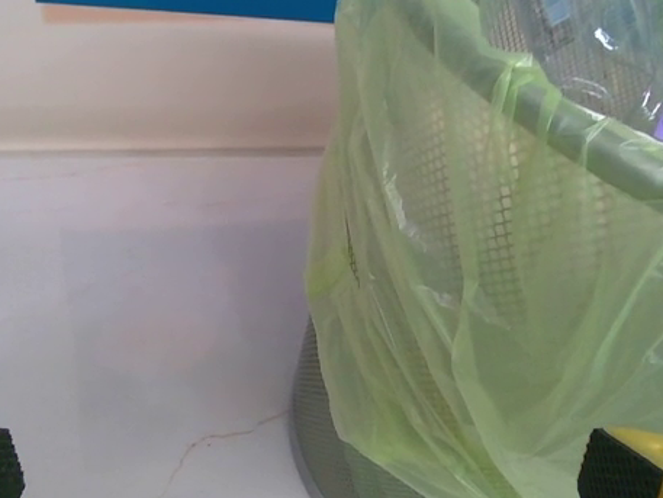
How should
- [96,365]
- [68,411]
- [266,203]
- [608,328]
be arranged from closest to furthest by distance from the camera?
[608,328], [68,411], [96,365], [266,203]

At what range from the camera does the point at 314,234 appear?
27.0cm

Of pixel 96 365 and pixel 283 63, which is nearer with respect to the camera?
pixel 96 365

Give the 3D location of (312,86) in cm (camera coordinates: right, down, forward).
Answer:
(-2.0, -16.3, 57.3)

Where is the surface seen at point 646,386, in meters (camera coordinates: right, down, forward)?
(0.072, 0.031, 0.135)

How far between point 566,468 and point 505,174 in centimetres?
8.5

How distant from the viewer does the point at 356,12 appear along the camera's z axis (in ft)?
0.644

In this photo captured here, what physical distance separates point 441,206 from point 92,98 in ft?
1.425

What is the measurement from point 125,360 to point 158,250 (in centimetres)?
10.6

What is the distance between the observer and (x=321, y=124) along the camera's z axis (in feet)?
2.000

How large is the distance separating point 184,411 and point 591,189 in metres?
0.293

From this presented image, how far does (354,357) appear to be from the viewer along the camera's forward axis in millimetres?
239

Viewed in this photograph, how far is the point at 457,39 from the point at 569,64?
0.655 feet

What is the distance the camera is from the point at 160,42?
0.488m

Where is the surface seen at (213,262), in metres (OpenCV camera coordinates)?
(-0.094, 0.010, 0.452)

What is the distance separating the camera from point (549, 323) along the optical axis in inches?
5.91

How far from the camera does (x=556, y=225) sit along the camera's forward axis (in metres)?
0.140

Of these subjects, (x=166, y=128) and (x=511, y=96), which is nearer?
(x=511, y=96)

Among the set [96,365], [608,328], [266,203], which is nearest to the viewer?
[608,328]

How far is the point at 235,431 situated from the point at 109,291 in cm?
14.1

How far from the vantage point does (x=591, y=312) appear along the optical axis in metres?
0.140

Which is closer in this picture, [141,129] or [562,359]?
[562,359]

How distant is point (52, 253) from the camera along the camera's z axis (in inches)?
16.35
